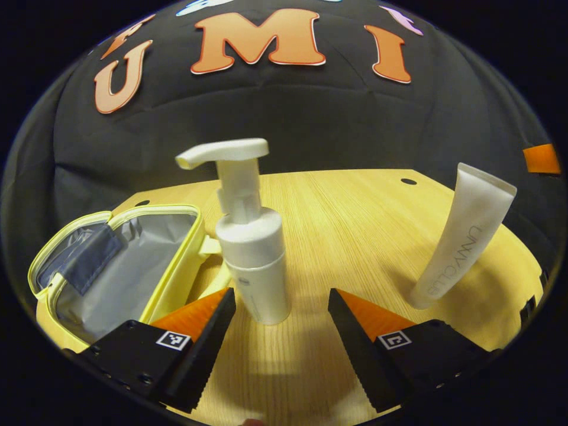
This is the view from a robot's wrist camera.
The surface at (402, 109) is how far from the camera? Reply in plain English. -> Approximately 0.446m.
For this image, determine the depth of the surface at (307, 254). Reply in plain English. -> Roughly 0.285m from the viewpoint.
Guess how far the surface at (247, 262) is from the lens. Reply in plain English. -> Somewhere near 0.114m.
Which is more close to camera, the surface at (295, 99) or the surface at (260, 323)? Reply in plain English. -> The surface at (260, 323) is closer.
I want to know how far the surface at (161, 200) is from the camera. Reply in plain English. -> Estimated at 0.516m.
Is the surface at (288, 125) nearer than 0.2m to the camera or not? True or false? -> false
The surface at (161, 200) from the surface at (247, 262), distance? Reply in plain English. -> About 0.551m, straight-line.
